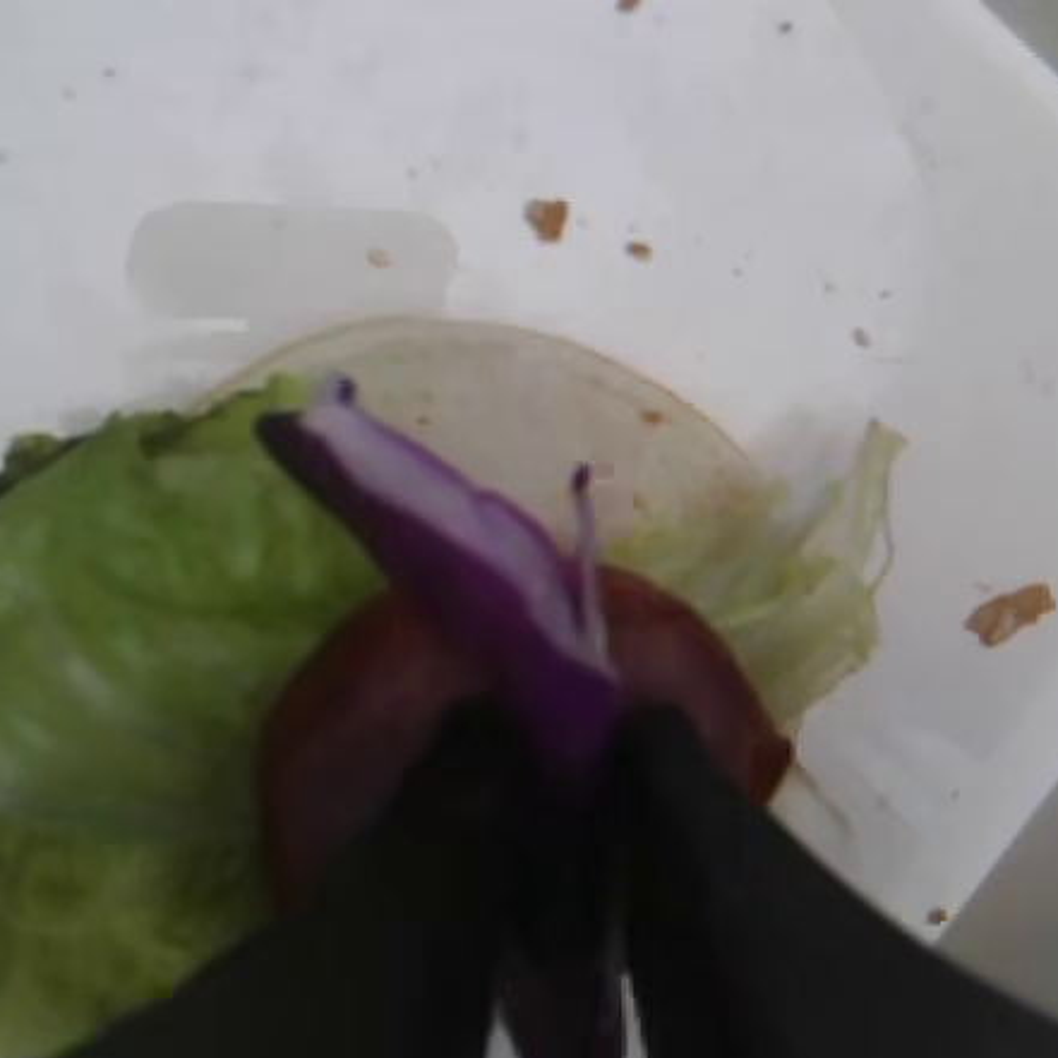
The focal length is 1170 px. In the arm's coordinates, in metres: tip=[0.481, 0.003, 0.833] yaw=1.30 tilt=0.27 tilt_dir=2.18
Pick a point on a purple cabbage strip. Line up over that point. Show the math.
Purple cabbage strip: pixel (473, 552)
Spot straight below the gripper: (569, 791)
Gap right in the picture ≈ -0.010 m
Gap up in the picture ≈ 0.027 m
Picture right, in the arm's axes = (cos(yaw), sin(yaw)) = (cos(1.30), sin(1.30)) = (0.267, 0.964)
Picture up, in the arm's axes = (-sin(yaw), cos(yaw)) = (-0.964, 0.267)
Move = gap right * picture right + gap up * picture up = -0.010 * (0.267, 0.964) + 0.027 * (-0.964, 0.267) = (-0.029, -0.002) m
New position = tip + move = (0.481, 0.003) + (-0.029, -0.002) = (0.452, 0.001) m
Length of the move = sqrt((-0.029)^2 + (-0.002)^2) = 0.029 m
Lined up already (within 0.02 m)? 0.029 >= 0.02, so no
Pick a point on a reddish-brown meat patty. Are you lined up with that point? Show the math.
Reddish-brown meat patty: pixel (351, 720)
Spot straight below the gripper: (569, 791)
Gap right in the picture ≈ -0.022 m
Gap up in the picture ≈ 0.008 m
Picture right, in the arm's axes = (cos(yaw), sin(yaw)) = (cos(1.30), sin(1.30)) = (0.267, 0.964)
Picture up, in the arm's axes = (-sin(yaw), cos(yaw)) = (-0.964, 0.267)
Move = gap right * picture right + gap up * picture up = -0.022 * (0.267, 0.964) + 0.008 * (-0.964, 0.267) = (-0.014, -0.019) m
New position = tip + move = (0.481, 0.003) + (-0.014, -0.019) = (0.467, -0.016) m
Length of the move = sqrt((-0.014)^2 + (-0.019)^2) = 0.024 m
Lined up (within 0.02 m)? 0.024 >= 0.02, so no
